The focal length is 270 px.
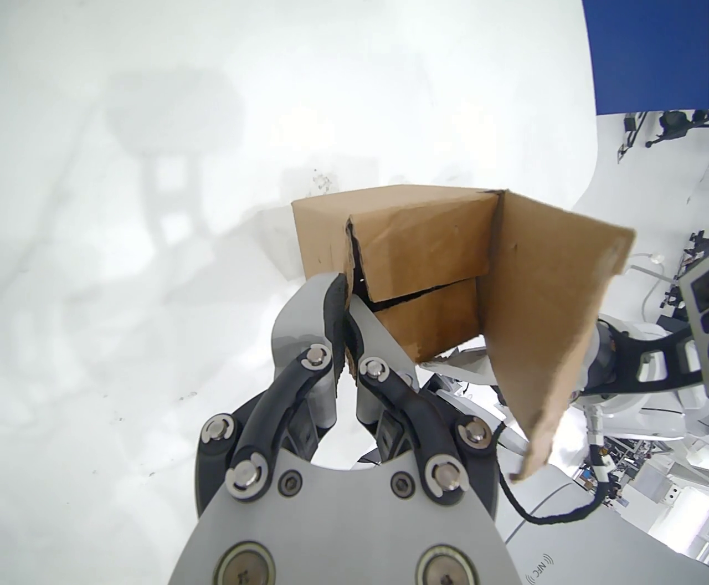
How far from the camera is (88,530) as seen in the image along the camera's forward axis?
200 mm

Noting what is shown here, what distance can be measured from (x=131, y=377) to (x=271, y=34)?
240 mm

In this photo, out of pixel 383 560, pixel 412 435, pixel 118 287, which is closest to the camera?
pixel 383 560

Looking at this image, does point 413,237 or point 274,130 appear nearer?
point 413,237

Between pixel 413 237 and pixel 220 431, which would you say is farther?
pixel 413 237

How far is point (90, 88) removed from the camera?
116 mm

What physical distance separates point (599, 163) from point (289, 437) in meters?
2.659

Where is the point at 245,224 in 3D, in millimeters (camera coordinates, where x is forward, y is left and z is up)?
(181, 69, 52)

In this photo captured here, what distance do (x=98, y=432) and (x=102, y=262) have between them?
129 mm

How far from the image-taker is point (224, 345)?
0.206 m

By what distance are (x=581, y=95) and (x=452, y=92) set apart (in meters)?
0.248

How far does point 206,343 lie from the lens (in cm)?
19.8

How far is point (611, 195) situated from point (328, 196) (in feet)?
9.665

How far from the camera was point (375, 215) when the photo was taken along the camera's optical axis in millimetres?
111

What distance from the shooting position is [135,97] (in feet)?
0.417

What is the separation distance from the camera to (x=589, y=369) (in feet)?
0.521

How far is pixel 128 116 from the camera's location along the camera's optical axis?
12.8 cm

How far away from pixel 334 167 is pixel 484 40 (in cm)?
19.2

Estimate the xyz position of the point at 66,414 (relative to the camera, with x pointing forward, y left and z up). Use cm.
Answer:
(16.7, 19.1, -7.9)

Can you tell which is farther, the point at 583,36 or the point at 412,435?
the point at 583,36

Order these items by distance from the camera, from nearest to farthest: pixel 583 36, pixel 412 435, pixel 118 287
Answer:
pixel 412 435 < pixel 118 287 < pixel 583 36

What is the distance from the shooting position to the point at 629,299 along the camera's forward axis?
10.647 feet

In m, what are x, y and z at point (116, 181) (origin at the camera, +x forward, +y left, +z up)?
(0.136, 0.124, 0.064)
